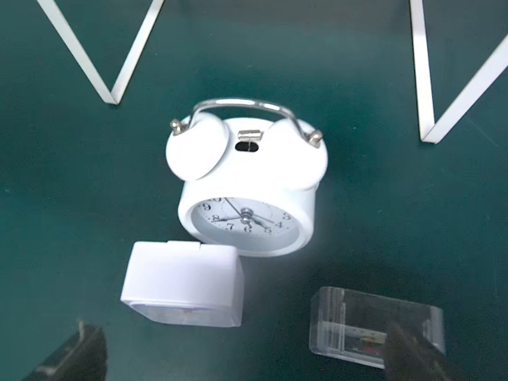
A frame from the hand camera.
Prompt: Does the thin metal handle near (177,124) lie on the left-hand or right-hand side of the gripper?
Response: Left, judging by the image.

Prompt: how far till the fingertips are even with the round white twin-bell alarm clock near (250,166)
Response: Approx. 8.4 centimetres.

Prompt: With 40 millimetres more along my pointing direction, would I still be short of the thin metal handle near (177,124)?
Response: yes

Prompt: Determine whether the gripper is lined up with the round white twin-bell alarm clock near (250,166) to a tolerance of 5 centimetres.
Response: yes

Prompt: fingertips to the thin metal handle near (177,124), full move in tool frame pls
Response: The gripper should go 3.8 centimetres to the left, 3.5 centimetres up and 10.3 centimetres forward.

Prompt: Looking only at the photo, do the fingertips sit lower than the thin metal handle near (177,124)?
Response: Yes.

